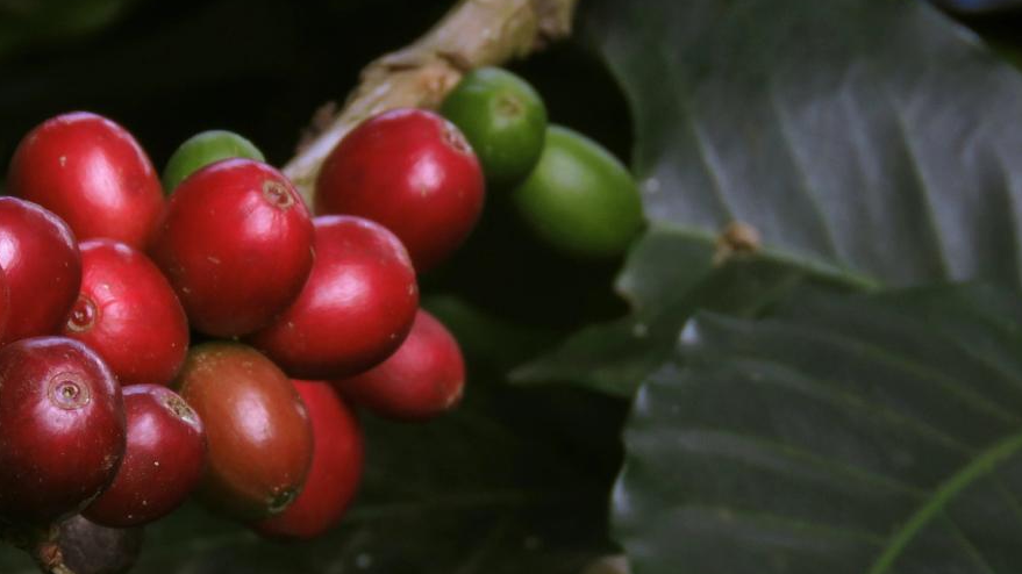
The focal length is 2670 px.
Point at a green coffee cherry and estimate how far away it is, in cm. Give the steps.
Pixel: (580, 199)
Endpoints: (544, 152), (624, 252)
Span in pixels = sqrt((624 - 544)**2 + (252 - 152)**2) = 128 px
Real span ~ 1.3 cm
Depth = focal length * real span / span in pixels = 2670 * 1.3 / 128 = 27.1 cm
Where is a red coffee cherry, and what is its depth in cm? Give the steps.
Pixel: (41, 430)
Endpoints: (2, 518), (76, 343)
Span in pixels = sqrt((76 - 2)**2 + (518 - 343)**2) = 190 px
Real span ~ 1.4 cm
Depth = focal length * real span / span in pixels = 2670 * 1.4 / 190 = 19.7 cm
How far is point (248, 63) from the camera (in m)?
0.375
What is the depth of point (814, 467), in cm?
25.6
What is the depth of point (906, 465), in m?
0.257
